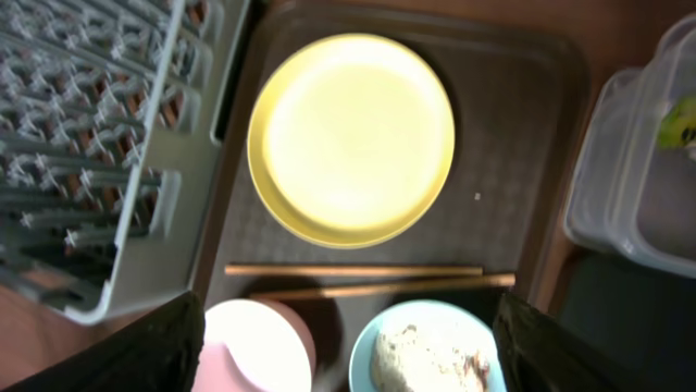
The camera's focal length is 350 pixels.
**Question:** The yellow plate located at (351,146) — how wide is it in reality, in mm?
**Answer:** 185 millimeters

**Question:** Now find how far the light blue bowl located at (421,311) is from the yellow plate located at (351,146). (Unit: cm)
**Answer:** 16 centimeters

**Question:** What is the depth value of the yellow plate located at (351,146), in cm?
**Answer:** 32 centimeters

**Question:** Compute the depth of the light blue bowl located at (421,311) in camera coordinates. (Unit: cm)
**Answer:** 30 centimeters

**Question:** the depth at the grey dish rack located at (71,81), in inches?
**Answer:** 16 inches

